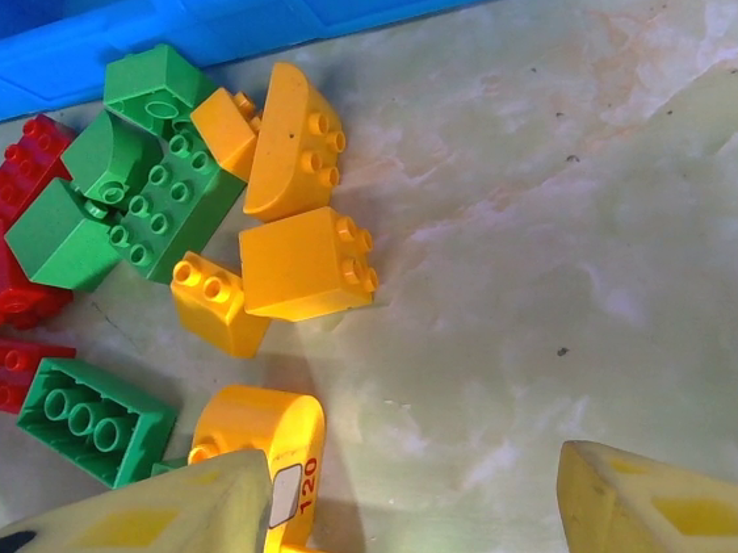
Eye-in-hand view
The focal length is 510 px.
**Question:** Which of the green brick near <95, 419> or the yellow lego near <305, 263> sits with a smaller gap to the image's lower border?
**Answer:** the green brick

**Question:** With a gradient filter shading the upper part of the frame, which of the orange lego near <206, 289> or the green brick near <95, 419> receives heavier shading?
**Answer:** the orange lego

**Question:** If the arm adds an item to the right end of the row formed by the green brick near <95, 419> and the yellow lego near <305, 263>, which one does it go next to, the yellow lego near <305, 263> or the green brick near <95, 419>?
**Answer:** the yellow lego

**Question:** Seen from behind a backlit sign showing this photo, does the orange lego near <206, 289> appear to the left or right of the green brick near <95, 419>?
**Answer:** left

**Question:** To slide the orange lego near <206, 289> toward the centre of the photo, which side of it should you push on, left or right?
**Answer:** left

